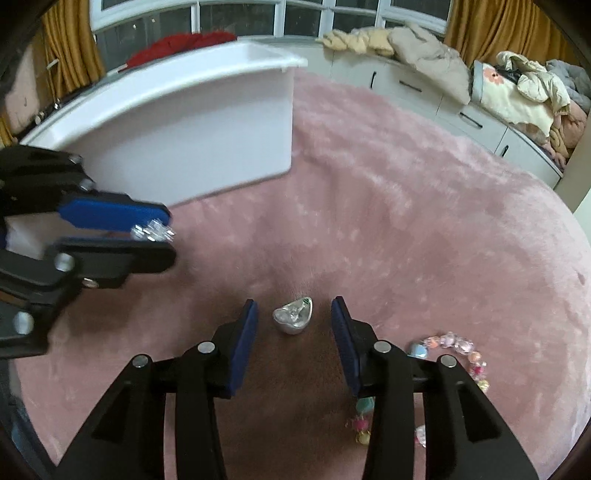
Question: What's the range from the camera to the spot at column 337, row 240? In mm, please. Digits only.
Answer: 152

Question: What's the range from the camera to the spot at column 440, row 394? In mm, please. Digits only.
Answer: 51

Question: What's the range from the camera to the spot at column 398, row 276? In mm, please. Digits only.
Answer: 134

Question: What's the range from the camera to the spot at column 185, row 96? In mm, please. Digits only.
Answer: 97

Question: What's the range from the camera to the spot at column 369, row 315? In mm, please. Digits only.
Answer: 123

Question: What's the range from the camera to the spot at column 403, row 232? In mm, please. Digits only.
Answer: 148

